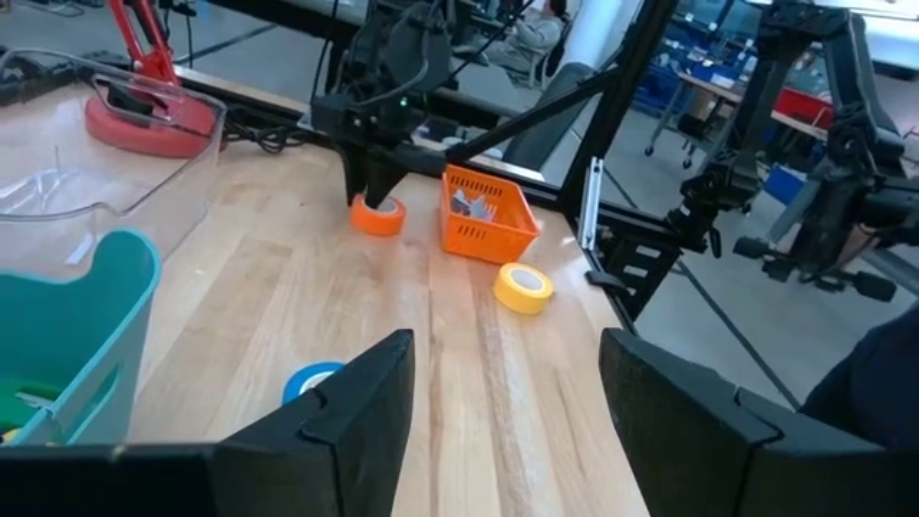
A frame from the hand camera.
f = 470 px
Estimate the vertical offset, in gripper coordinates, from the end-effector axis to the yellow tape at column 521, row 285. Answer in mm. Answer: down: 133 mm
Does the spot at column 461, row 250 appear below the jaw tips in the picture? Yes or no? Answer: no
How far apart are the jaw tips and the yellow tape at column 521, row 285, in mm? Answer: 383 mm
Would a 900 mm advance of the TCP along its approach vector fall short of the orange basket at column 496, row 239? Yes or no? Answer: no
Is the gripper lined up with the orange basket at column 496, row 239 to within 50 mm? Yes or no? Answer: no
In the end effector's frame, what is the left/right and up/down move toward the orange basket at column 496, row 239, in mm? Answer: right: 26 mm / down: 101 mm
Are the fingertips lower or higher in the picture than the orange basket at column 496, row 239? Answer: lower
